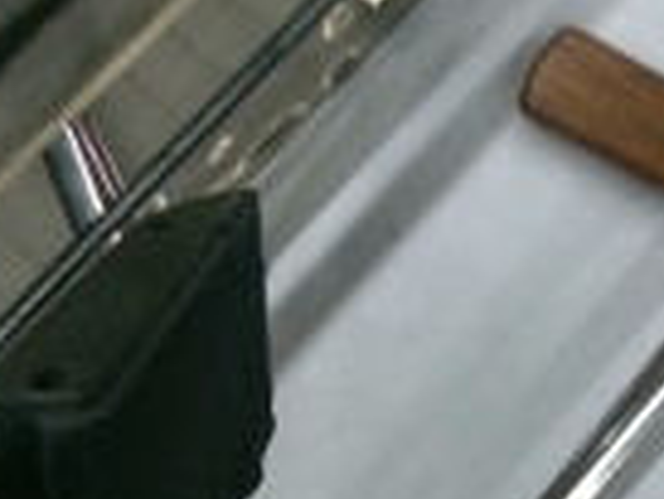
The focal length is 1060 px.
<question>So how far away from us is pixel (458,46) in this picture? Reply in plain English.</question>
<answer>I'd estimate 17.1 cm.</answer>
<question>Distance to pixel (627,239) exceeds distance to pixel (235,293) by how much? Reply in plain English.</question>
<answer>Looks like 6.7 cm.</answer>
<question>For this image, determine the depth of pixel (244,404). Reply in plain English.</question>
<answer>Looks like 9.6 cm.</answer>
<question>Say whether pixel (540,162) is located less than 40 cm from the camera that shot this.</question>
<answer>yes</answer>
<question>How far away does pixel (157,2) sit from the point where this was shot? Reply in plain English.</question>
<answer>About 11.1 cm.</answer>
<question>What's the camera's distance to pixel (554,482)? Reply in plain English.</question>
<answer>About 15.8 cm from the camera.</answer>
